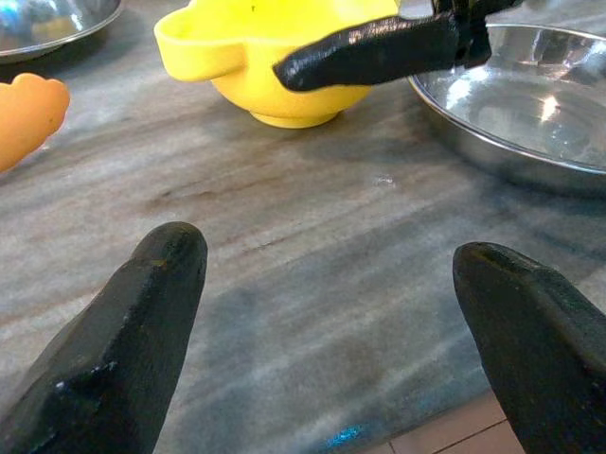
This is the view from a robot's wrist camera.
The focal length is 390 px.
Relative to the camera, the surface at (141, 146) sits at a depth of 20.1 centimeters.
As the crow flies, the surface at (410, 234) to the surface at (115, 162) is 14.7 centimeters.
In terms of distance to the camera, between the surface at (8, 232) and the surface at (103, 43) the larger belongs to the surface at (103, 43).
Looking through the camera, the surface at (379, 279) is about 14.7 centimeters away.
